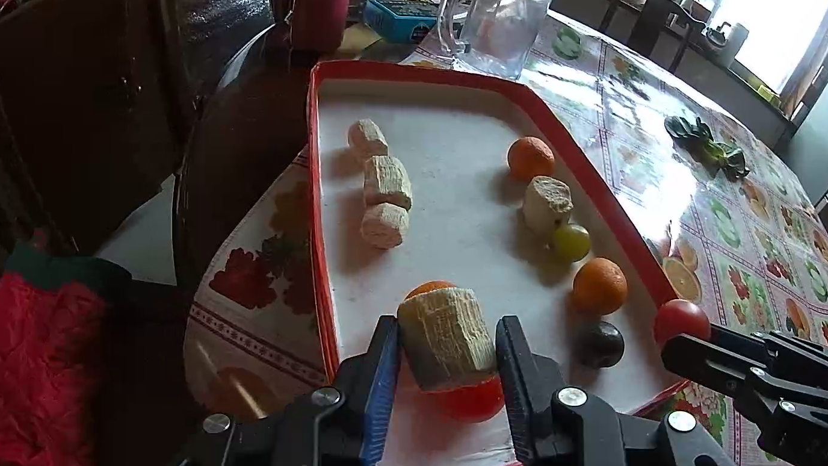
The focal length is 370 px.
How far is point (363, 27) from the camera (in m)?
0.498
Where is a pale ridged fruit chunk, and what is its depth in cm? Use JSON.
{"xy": [447, 342], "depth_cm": 10.6}
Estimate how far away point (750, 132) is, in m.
0.578
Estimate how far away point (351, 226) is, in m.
0.208
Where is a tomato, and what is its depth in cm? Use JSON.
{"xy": [677, 318], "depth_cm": 15.0}
